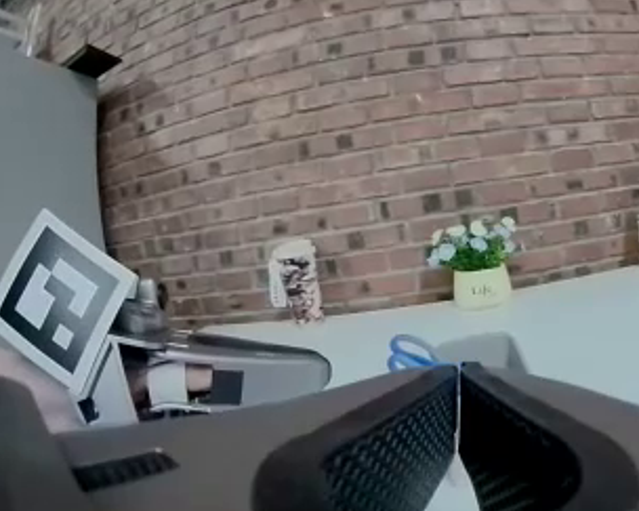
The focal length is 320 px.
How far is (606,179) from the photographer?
50.8cm

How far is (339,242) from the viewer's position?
77.6cm

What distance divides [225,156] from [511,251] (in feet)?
2.399

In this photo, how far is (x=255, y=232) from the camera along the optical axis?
2.795ft

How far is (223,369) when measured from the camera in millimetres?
187

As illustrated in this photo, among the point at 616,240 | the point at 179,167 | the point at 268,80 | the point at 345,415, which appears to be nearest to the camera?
the point at 345,415

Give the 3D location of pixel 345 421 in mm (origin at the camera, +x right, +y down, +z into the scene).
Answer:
(4, 41, 79)

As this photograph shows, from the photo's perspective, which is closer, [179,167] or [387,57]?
[387,57]

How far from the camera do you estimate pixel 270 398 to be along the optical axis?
0.199 m

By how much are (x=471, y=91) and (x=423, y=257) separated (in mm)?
405

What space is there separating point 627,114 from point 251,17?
1.013m

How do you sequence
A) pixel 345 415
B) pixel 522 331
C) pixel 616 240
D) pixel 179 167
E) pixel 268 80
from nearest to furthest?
pixel 345 415
pixel 522 331
pixel 616 240
pixel 268 80
pixel 179 167

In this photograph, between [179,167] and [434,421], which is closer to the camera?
[434,421]

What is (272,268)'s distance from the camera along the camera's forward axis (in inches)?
29.28

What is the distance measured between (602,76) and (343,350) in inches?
33.10

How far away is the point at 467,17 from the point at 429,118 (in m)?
0.273

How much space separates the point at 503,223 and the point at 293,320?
545mm

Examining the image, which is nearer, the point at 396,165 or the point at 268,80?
the point at 396,165

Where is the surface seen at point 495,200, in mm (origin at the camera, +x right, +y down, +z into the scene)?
(381, -118, 623)

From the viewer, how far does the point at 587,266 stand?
56.4 cm

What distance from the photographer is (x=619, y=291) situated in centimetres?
41.8

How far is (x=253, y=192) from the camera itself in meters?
0.835

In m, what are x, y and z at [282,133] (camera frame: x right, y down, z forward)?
(-0.101, -0.290, 0.779)
